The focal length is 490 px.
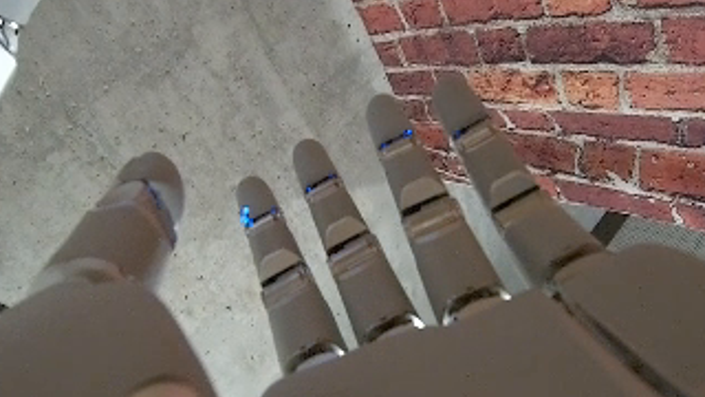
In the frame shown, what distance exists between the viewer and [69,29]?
0.766 meters

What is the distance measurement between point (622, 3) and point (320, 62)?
0.583 m

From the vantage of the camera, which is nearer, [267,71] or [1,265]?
[1,265]

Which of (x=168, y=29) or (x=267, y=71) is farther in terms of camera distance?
(x=267, y=71)

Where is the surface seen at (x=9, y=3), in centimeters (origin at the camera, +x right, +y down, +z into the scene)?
(-14.5, -7.5, 20.7)

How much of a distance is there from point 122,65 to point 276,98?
286 millimetres

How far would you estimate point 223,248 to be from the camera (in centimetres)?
95.5

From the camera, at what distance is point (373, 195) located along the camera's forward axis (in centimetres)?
115.0

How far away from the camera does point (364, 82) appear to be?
1.104 meters

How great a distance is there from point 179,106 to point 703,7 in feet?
2.507

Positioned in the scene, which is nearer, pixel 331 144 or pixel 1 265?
pixel 1 265

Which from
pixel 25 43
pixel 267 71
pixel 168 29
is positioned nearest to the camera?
pixel 25 43

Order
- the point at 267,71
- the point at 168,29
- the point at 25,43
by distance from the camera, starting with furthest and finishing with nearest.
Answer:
the point at 267,71, the point at 168,29, the point at 25,43

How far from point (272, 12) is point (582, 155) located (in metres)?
0.612

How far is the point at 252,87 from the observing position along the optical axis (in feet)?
3.116

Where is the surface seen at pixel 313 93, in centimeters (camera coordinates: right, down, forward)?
(-8.2, -19.9, 103.3)

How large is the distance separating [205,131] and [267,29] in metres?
0.218

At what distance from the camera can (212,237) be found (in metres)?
0.940

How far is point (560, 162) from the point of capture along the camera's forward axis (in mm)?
860

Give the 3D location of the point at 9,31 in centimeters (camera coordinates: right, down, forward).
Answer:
(-14.9, -6.6, 21.2)

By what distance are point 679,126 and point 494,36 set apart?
11.11 inches

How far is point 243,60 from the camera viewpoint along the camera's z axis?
3.062 ft

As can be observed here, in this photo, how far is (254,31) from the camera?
938 mm
